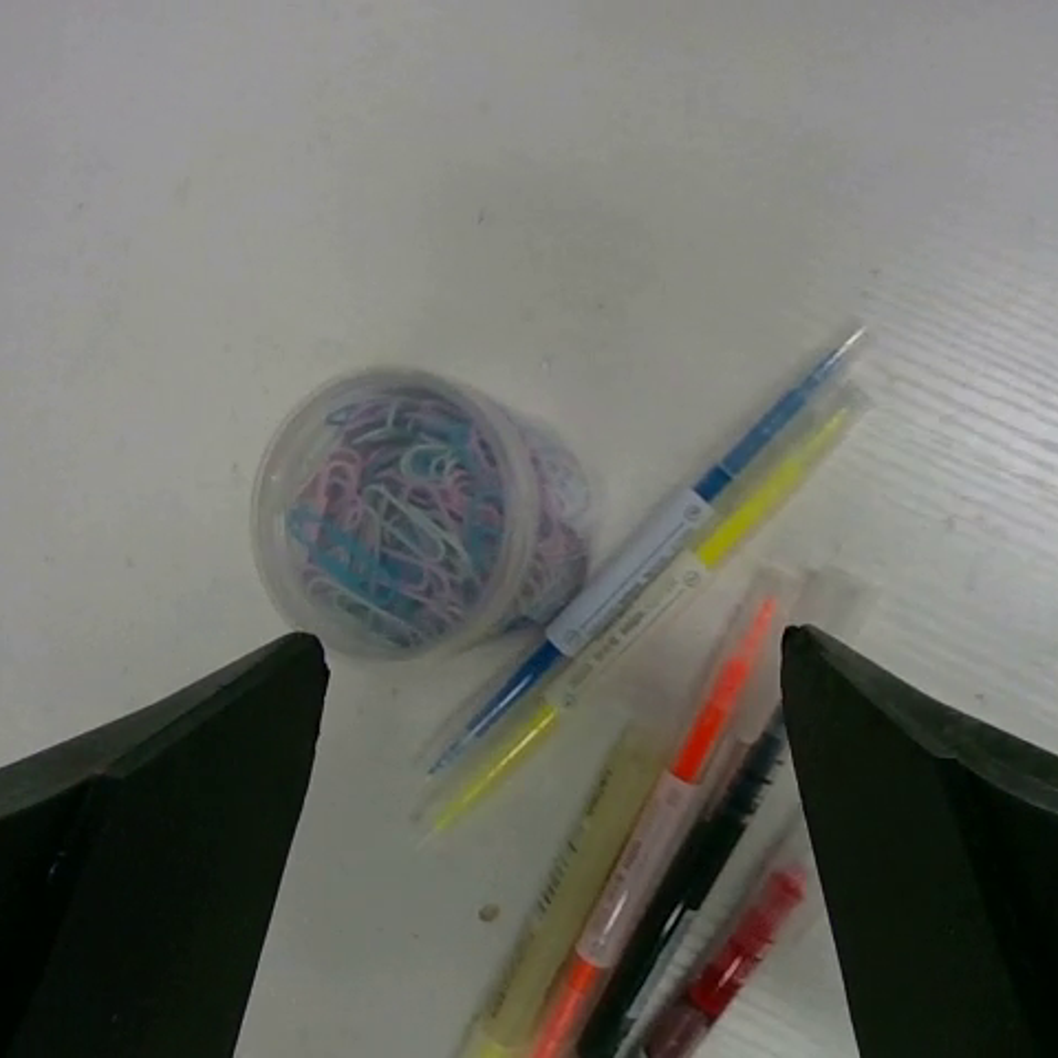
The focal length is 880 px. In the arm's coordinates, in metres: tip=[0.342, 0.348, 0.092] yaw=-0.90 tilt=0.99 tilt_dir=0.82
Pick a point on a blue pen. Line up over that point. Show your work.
Blue pen: at (662, 534)
Going straight down, the gripper lands at: (612, 641)
Gap right in the image ~ 0.012 m
Gap up in the image ~ 0.025 m
Image right, in the arm's axes = (cos(yaw), sin(yaw)) = (cos(-0.90), sin(-0.90)) = (0.622, -0.783)
Image up, in the arm's axes = (-sin(yaw), cos(yaw)) = (0.783, 0.622)
Move = gap right * image right + gap up * image up = 0.012 * (0.622, -0.783) + 0.025 * (0.783, 0.622) = (0.027, 0.006) m
Target = tip + move = (0.342, 0.348) + (0.027, 0.006) = (0.369, 0.354) m
Distance to move = sqrt(0.027**2 + 0.006**2) = 0.028 m
Lined up before moving (within 0.02 m)? 0.028 >= 0.02, so no
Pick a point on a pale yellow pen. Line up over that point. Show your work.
Pale yellow pen: at (673, 589)
Going straight down, the gripper lands at: (612, 641)
Gap right in the image ~ 0.014 m
Gap up in the image ~ 0.012 m
Image right, in the arm's axes = (cos(yaw), sin(yaw)) = (cos(-0.90), sin(-0.90)) = (0.622, -0.783)
Image up, in the arm's axes = (-sin(yaw), cos(yaw)) = (0.783, 0.622)
Move = gap right * image right + gap up * image up = 0.014 * (0.622, -0.783) + 0.012 * (0.783, 0.622) = (0.018, -0.003) m
Target = tip + move = (0.342, 0.348) + (0.018, -0.003) = (0.360, 0.345) m
Distance to move = sqrt(0.018**2 + (-0.003)**2) = 0.018 m
Lined up before moving (within 0.02 m)? 0.018 < 0.02, so yes
